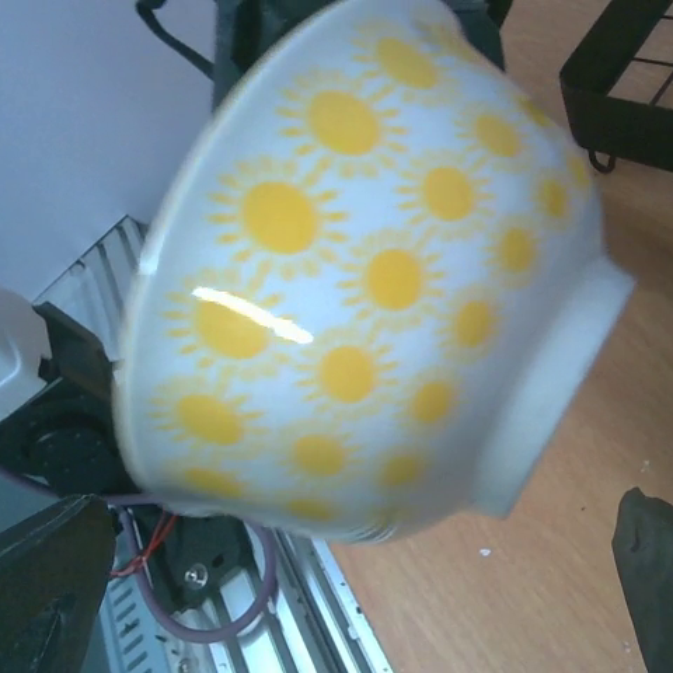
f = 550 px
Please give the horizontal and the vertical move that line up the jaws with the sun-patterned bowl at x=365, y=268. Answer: 0.0 cm to the right and 4.6 cm up should do it.
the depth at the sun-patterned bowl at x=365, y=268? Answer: Roughly 7.7 cm from the viewpoint.
